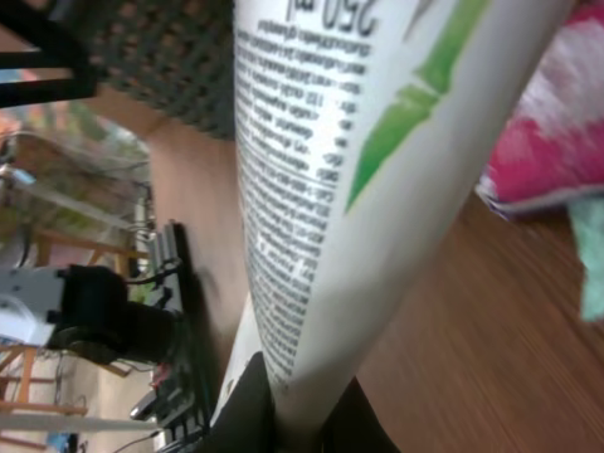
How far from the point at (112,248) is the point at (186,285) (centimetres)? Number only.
174.4
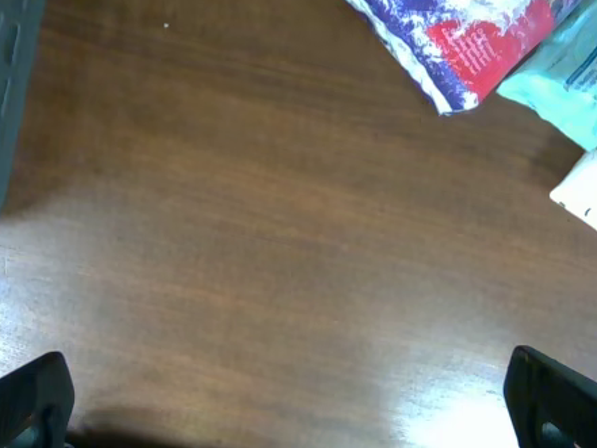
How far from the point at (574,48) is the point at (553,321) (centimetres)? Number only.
22.1
